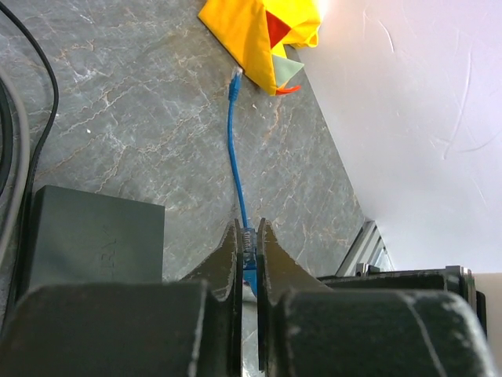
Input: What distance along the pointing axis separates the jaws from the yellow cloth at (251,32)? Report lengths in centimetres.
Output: 35.0
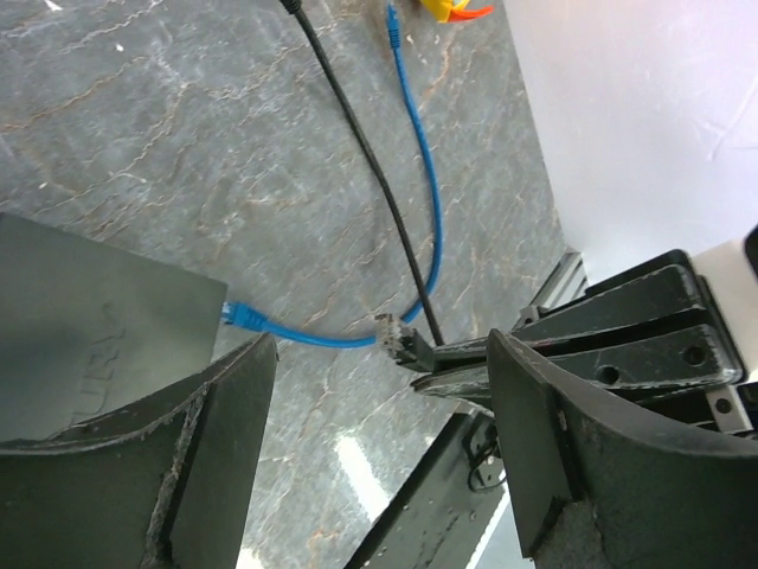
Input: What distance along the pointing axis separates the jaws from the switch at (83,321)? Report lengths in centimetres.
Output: 3.1
